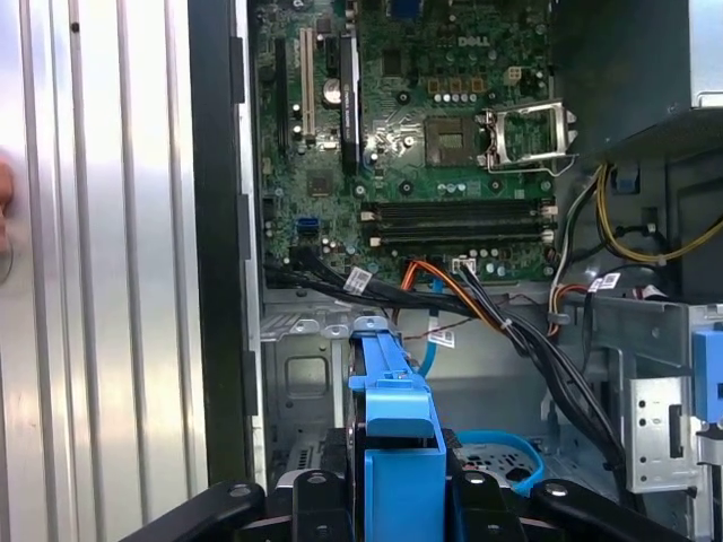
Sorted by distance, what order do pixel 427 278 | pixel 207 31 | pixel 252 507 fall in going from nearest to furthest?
1. pixel 252 507
2. pixel 207 31
3. pixel 427 278

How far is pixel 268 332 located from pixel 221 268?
0.055m

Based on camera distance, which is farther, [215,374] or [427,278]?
[427,278]

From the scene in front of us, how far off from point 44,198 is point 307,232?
23.0 centimetres

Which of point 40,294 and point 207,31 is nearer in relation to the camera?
point 207,31

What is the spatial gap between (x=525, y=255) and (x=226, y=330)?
26.7cm

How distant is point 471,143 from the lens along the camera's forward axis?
1.225 feet

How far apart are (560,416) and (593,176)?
197 millimetres

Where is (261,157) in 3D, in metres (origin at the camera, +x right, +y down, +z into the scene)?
(-0.080, -0.098, 0.366)

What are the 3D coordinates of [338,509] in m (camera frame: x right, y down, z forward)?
(-0.005, 0.052, 0.100)

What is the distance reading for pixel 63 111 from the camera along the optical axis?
0.379 meters

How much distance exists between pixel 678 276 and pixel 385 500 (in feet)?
1.225

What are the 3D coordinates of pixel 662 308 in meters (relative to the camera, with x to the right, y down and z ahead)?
(0.168, 0.017, 0.246)

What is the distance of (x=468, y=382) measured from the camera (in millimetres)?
396

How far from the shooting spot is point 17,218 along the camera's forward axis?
14.86 inches

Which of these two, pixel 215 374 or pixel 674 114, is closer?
pixel 215 374

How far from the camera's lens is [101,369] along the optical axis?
1.250 feet

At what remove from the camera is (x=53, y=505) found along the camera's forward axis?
1.247 ft

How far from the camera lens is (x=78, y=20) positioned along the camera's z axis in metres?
0.379

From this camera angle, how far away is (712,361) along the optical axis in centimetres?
22.6

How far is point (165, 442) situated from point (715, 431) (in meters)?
0.391

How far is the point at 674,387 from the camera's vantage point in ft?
0.769

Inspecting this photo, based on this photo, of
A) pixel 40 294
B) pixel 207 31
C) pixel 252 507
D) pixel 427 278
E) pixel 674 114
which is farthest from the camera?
pixel 40 294
